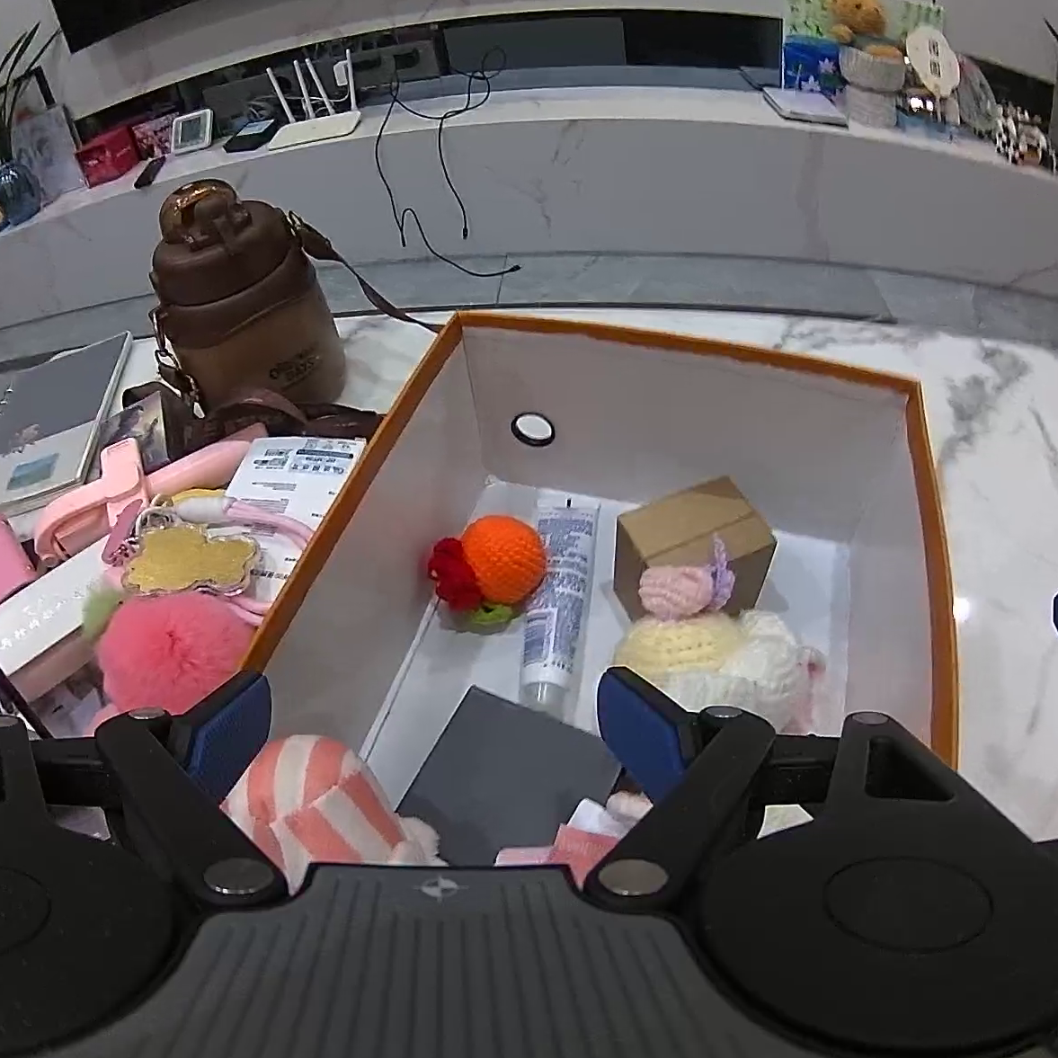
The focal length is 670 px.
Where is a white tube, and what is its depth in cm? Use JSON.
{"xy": [555, 603], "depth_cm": 30.8}
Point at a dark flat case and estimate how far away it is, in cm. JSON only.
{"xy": [507, 778], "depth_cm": 24.1}
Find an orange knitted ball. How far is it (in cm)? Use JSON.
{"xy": [502, 552], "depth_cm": 30.0}
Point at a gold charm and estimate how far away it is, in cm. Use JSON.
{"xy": [191, 557], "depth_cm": 31.4}
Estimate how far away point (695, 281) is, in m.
1.19
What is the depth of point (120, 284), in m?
1.54
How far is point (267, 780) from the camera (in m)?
0.18
